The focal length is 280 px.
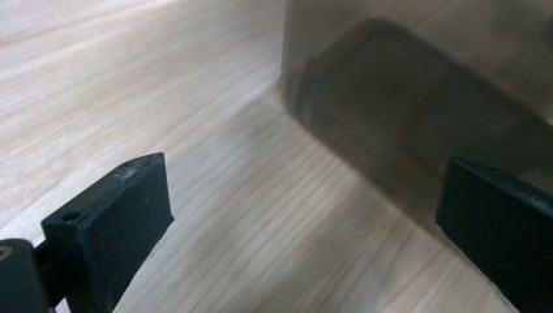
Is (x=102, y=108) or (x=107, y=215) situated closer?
(x=107, y=215)

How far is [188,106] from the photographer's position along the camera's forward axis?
0.495 feet

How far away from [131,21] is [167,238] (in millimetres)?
136

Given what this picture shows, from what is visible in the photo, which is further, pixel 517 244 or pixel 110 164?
pixel 110 164

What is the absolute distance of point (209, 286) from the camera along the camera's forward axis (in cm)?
11.4

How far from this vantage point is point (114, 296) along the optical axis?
0.06 metres

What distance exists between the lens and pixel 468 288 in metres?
0.13

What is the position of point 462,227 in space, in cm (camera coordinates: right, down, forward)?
(5.2, 2.0, 7.9)

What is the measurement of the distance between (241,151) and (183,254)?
0.179ft

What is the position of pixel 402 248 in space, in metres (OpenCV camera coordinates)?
(0.059, 0.043, 0.132)

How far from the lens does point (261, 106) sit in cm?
15.7

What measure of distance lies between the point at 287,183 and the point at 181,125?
0.201ft

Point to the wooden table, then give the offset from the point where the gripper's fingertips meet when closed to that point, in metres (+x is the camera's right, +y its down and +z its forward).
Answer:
(131, 84), offset (-0.088, -0.047, 0.039)

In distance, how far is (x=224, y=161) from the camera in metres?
0.14

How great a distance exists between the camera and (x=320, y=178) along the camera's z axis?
0.14 m

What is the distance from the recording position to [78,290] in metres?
0.06

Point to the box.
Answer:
(418, 98)

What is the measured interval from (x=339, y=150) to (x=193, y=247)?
8.6 centimetres

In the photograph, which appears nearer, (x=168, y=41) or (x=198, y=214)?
(x=198, y=214)
